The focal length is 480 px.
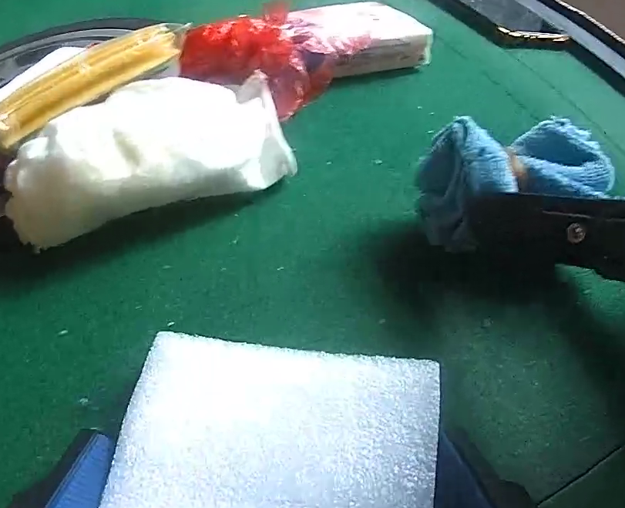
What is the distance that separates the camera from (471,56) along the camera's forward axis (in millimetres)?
286

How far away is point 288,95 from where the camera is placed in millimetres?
196

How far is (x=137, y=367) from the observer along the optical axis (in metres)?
0.13

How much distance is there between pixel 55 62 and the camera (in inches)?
9.07

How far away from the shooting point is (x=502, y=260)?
169mm

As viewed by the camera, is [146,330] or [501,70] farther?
[501,70]

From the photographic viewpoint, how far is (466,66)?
274 millimetres

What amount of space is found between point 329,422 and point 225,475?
0.03 metres

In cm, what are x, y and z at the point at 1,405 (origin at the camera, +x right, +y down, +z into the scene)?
(-9.3, 4.4, 11.6)

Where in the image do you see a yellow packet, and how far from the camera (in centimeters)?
[96, 79], 16.1 centimeters

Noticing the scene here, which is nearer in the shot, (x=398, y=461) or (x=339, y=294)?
(x=398, y=461)

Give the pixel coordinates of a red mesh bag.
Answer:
(250, 48)

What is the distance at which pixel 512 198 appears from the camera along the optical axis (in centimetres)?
13.3

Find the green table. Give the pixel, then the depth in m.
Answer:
(220,272), 0.155 m

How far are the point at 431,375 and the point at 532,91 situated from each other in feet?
0.75

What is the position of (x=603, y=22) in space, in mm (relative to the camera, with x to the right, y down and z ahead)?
(679, -553, 860)

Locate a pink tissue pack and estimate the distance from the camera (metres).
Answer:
(374, 41), 0.231 metres

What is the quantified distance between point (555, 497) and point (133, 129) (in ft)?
0.58

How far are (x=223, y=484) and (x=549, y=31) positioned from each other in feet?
1.31

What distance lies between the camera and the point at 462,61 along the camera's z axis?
0.916ft

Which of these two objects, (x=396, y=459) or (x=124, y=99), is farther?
(x=124, y=99)
